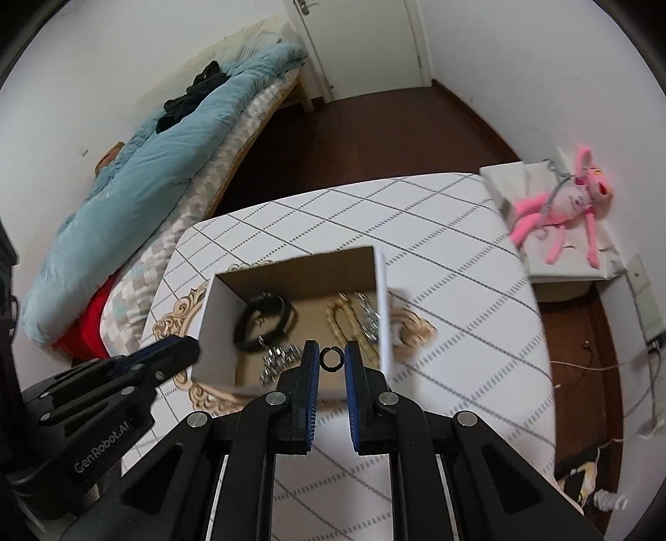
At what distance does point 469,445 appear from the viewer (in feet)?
0.164

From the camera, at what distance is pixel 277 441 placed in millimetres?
63

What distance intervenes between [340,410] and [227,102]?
100.8 cm

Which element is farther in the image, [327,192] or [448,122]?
[448,122]

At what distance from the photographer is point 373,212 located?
1.101 feet

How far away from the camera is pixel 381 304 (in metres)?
0.186

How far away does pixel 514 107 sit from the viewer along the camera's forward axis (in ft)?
2.170

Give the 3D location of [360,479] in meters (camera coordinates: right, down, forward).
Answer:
(0.026, 0.174, 0.178)

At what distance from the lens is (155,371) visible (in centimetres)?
9.7

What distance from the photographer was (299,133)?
61.57 inches

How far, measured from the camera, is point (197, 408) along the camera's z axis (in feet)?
0.845

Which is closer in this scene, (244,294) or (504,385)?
(504,385)

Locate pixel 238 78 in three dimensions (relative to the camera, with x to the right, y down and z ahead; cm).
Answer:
(-43.0, -95.1, 85.6)

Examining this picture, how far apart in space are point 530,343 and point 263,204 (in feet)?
1.424

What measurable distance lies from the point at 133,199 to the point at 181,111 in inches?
42.18

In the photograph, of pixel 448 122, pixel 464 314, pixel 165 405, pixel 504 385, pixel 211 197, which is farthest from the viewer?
pixel 448 122

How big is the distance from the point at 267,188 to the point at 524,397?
136.0 cm

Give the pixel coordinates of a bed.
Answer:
(166, 158)
